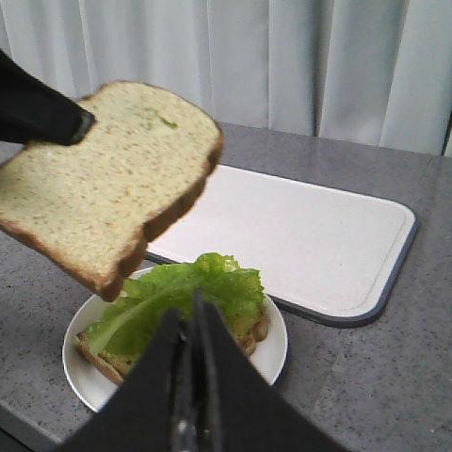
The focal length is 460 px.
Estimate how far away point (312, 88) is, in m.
0.763
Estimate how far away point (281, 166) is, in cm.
70.4
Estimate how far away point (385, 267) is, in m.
0.468
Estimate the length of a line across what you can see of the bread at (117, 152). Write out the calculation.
True size ≈ 13.3 cm
Edges: (36, 250), (168, 91)
Size in the image = √((168 - 36)² + (250 - 91)²) = 207 px
